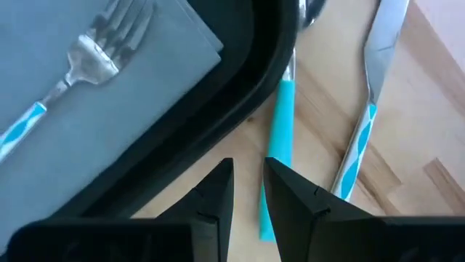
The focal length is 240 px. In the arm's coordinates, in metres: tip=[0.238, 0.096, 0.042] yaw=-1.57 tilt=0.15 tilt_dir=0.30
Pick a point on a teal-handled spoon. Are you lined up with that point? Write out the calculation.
Teal-handled spoon: pixel (282, 116)
Going straight down, the gripper lands at: (250, 142)
Gap right in the picture ~ 0.019 m
Gap up in the picture ~ 0.019 m
Picture right, in the arm's axes = (cos(yaw), sin(yaw)) = (cos(-1.57), sin(-1.57)) = (0.001, -1.000)
Picture up, in the arm's axes = (-sin(yaw), cos(yaw)) = (1.000, 0.001)
Move = gap right * picture right + gap up * picture up = 0.019 * (0.001, -1.000) + 0.019 * (1.000, 0.001) = (0.019, -0.019) m
Goal = tip + move = (0.238, 0.096) + (0.019, -0.019) = (0.257, 0.077) m
Distance to move = sqrt(0.019**2 + (-0.019)**2) = 0.027 m
Lined up (within 0.02 m)? 0.027 >= 0.02, so no
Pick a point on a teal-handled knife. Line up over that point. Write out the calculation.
Teal-handled knife: pixel (363, 124)
Going straight down, the gripper lands at: (250, 142)
Gap right in the picture ~ 0.073 m
Gap up in the picture ~ 0.013 m
Picture right, in the arm's axes = (cos(yaw), sin(yaw)) = (cos(-1.57), sin(-1.57)) = (0.001, -1.000)
Picture up, in the arm's axes = (-sin(yaw), cos(yaw)) = (1.000, 0.001)
Move = gap right * picture right + gap up * picture up = 0.073 * (0.001, -1.000) + 0.013 * (1.000, 0.001) = (0.013, -0.073) m
Goal = tip + move = (0.238, 0.096) + (0.013, -0.073) = (0.251, 0.023) m
Distance to move = sqrt(0.013**2 + (-0.073)**2) = 0.074 m
Lined up already (within 0.02 m)? 0.074 >= 0.02, so no
